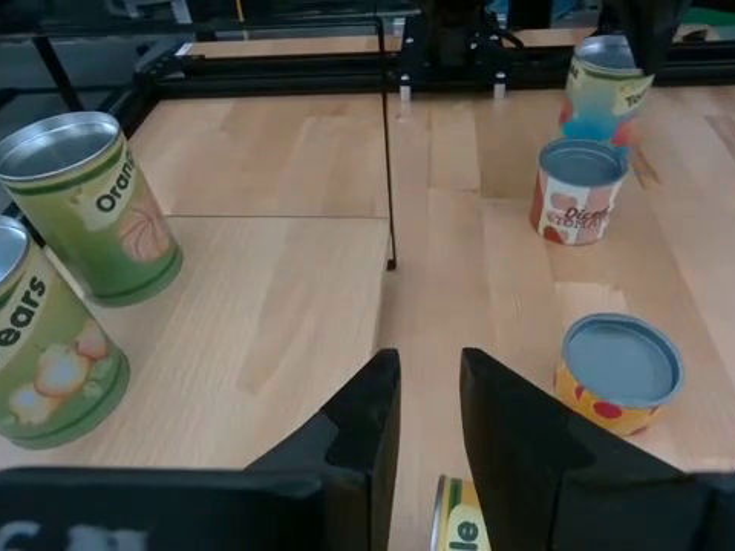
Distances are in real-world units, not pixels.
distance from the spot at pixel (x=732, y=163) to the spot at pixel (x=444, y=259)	29.6 cm
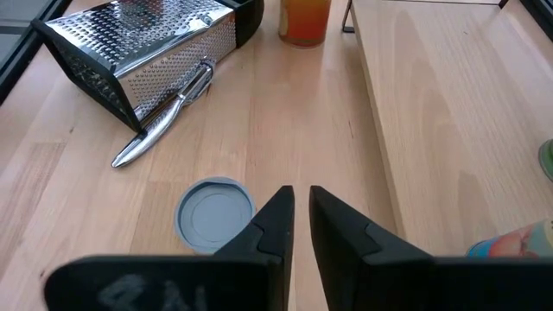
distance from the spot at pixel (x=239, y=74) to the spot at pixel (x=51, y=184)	23.0 cm
